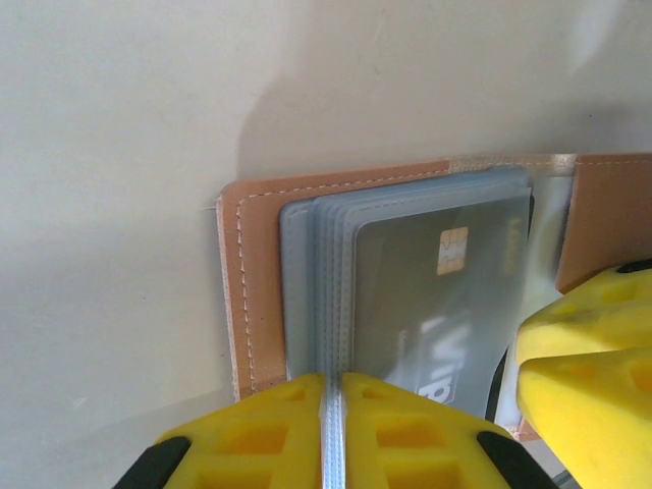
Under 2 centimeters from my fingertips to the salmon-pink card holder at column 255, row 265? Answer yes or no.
no
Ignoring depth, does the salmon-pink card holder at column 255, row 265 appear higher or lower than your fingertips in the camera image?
In the camera image, the salmon-pink card holder at column 255, row 265 appears higher than the fingertips.
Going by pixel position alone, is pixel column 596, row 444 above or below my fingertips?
Pixel column 596, row 444 appears below the fingertips in the photo.
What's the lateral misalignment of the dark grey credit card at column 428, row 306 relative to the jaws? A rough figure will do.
Estimate: 0.02 meters to the right.
